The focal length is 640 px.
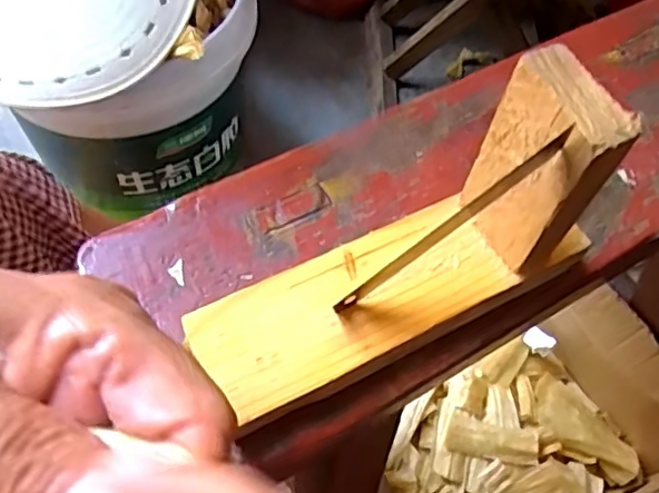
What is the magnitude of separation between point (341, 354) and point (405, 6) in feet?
2.571

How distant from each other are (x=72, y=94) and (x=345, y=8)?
554 mm

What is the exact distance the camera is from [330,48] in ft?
3.072

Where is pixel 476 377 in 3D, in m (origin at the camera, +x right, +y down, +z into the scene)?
(0.116, 0.104, 0.506)

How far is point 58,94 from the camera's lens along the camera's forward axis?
0.495 metres

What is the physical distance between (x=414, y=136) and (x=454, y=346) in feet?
0.348

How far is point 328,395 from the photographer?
0.767ft

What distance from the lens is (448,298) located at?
23.8cm

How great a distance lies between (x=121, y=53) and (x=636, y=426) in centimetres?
48.5

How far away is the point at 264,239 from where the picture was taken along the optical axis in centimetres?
26.7

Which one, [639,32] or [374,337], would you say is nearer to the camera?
[374,337]

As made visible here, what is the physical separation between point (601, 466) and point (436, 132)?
12.66 inches

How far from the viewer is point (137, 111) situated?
0.544 metres

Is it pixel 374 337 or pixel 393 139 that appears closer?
pixel 374 337

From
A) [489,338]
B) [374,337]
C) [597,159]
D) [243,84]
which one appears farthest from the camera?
[243,84]

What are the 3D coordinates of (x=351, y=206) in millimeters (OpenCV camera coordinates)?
(9, -17, 279)

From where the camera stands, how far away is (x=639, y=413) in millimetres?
465

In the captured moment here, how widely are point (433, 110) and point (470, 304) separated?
0.112 m

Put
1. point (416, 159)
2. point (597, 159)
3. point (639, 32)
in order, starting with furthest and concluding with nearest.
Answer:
point (639, 32), point (416, 159), point (597, 159)

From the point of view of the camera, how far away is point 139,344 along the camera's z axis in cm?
15.0

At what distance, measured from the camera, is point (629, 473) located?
475 millimetres

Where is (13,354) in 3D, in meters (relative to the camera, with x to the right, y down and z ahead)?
(-0.071, 0.024, 0.145)

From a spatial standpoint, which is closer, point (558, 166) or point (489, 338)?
point (558, 166)
